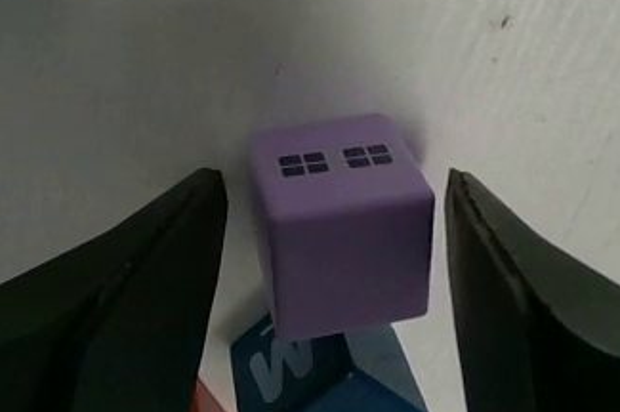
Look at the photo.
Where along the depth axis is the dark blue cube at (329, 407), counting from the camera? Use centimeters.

14.9 cm

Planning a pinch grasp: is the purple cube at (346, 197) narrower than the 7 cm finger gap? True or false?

True

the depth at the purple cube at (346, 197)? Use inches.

5.1 in

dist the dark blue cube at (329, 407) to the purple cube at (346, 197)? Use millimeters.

48 mm

